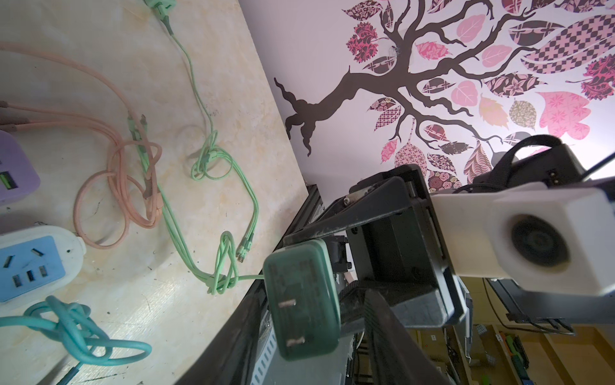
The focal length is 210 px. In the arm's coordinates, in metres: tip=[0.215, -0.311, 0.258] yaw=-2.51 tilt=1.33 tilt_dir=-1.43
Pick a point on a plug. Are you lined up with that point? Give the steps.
Plug: at (303, 300)
Going straight down, the gripper lands at: (309, 307)
Offset right in the image: about -0.006 m
Offset up in the image: about 0.002 m
Image right, in the arm's axes = (cos(yaw), sin(yaw)) = (cos(-2.51), sin(-2.51)) = (-0.807, -0.590)
Image up, in the arm's axes = (-sin(yaw), cos(yaw)) = (0.590, -0.807)
Move = offset right * image right + offset up * image up = -0.006 * (-0.807, -0.590) + 0.002 * (0.590, -0.807) = (0.006, 0.002) m
New position = tip + move = (0.215, -0.311) + (0.006, 0.002) = (0.221, -0.309) m
Distance to move = sqrt(0.006^2 + 0.002^2) = 0.006 m
Lined up (within 0.02 m)? 0.006 < 0.02, so yes
